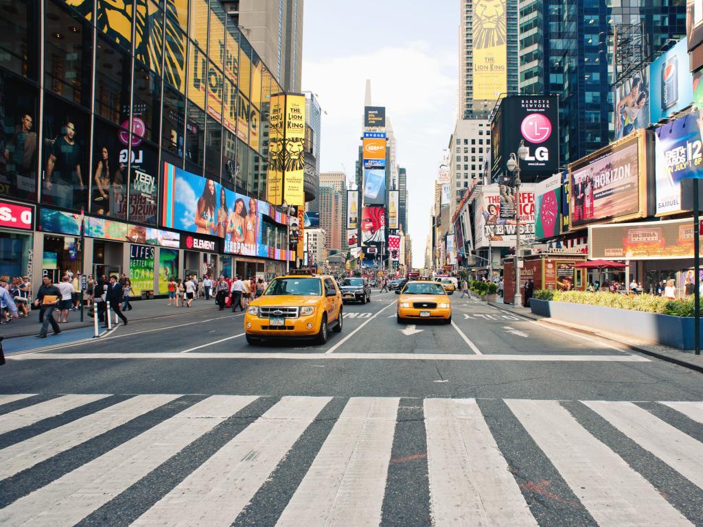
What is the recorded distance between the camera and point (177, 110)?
3722 cm

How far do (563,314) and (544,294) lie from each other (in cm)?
287

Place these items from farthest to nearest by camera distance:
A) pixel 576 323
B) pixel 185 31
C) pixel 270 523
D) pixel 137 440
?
1. pixel 185 31
2. pixel 576 323
3. pixel 137 440
4. pixel 270 523

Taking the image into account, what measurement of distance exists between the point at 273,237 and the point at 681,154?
143 ft

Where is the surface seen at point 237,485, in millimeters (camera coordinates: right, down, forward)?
(-850, 1651, 3572)

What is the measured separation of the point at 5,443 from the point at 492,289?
3426 centimetres

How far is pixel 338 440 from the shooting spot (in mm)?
4613

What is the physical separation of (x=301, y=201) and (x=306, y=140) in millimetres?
15250

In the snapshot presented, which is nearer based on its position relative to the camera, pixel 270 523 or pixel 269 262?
pixel 270 523

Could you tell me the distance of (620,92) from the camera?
146 ft

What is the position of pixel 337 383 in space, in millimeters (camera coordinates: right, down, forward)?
(-211, 1810, 7219)

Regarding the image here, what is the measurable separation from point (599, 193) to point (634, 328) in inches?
1291

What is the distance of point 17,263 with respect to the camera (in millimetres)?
22656

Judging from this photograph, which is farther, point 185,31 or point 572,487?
point 185,31

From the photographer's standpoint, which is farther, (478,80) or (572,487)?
(478,80)

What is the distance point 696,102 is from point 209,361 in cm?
3558

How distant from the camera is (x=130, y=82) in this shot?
102ft

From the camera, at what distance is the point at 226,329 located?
51.3 feet

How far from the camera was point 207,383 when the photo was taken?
719 centimetres

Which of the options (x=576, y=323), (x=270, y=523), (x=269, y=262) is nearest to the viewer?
(x=270, y=523)

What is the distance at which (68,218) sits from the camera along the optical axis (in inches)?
1003

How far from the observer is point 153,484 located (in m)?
3.58

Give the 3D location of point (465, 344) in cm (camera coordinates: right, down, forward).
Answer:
(278, 199, 1175)
